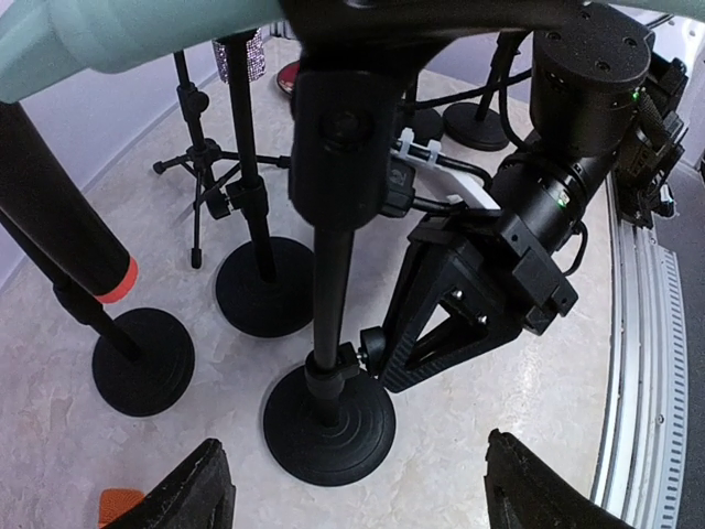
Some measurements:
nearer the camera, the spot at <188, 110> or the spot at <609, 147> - the spot at <609, 147>
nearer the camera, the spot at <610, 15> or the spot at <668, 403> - the spot at <610, 15>
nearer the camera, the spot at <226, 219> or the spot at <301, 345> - the spot at <301, 345>
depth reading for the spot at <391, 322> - 20 cm
